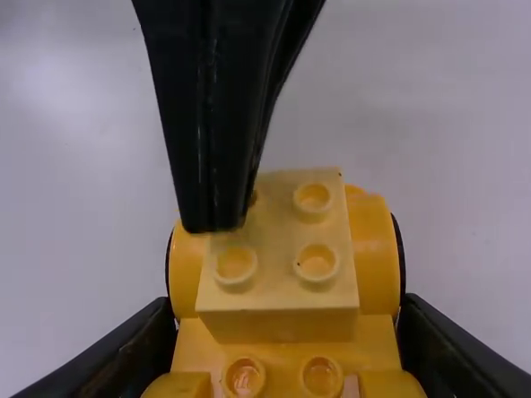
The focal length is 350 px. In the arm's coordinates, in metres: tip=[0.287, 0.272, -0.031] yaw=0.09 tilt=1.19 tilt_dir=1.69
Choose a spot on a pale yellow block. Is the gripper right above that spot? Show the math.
Pale yellow block: pixel (279, 281)
Going straight down, the gripper lands at: (288, 315)
Gap right in the image ≈ 0.000 m
Gap up in the image ≈ -0.002 m
Image right, in the arm's axes = (cos(yaw), sin(yaw)) = (cos(0.09), sin(0.09)) = (0.996, 0.090)
Image up, in the arm's axes = (-sin(yaw), cos(yaw)) = (-0.090, 0.996)
Move = gap right * image right + gap up * image up = 0.000 * (0.996, 0.090) + (-0.002) * (-0.090, 0.996) = (0.000, -0.002) m
Goal = tip + move = (0.287, 0.272) + (0.000, -0.002) = (0.287, 0.270) m
Length of the move = sqrt(0.000^2 + (-0.002)^2) = 0.002 m
Lined up (within 0.02 m)? 0.002 < 0.02, so yes
